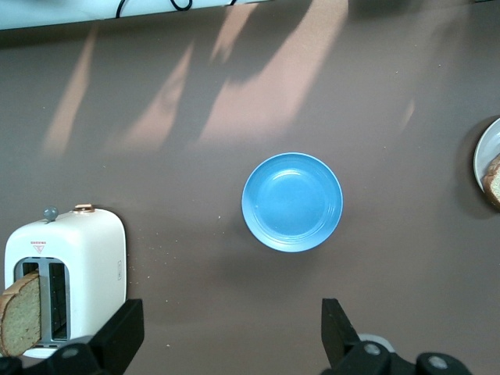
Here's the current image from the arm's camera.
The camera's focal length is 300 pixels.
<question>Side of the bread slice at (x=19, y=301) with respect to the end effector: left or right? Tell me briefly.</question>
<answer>Looks like left.</answer>
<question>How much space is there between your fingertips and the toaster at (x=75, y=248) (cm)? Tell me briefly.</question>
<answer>I'd put it at 41.0 centimeters.</answer>
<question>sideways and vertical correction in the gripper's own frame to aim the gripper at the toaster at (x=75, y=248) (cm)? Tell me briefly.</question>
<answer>Shift 27.0 centimeters left and 5.5 centimeters down.</answer>
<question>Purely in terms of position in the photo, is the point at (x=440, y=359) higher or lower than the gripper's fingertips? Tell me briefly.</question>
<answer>In the photo, the point at (x=440, y=359) appears lower than the gripper's fingertips.</answer>
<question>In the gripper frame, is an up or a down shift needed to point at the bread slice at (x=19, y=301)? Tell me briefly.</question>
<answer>It's down.</answer>
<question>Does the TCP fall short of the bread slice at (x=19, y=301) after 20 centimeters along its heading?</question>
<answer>yes</answer>
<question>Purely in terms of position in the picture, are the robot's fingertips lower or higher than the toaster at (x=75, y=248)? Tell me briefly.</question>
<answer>The robot's fingertips are lower in the picture.</answer>
